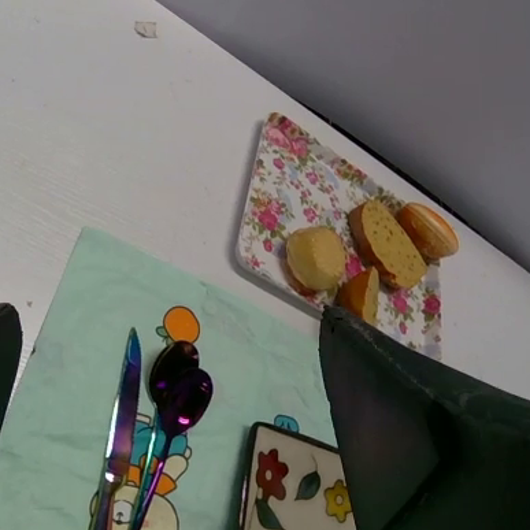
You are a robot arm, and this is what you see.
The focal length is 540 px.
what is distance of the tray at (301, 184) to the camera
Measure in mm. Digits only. 614
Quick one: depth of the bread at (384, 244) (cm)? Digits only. 61.5
